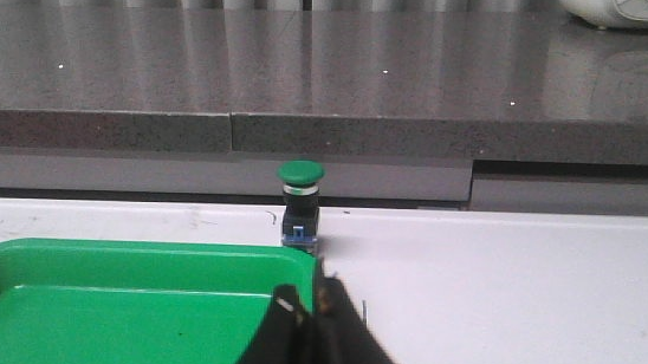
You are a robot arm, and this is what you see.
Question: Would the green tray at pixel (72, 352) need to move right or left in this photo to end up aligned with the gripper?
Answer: Right.

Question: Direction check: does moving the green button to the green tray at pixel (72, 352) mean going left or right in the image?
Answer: Left.

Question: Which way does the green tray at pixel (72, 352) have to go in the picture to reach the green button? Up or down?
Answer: Up.

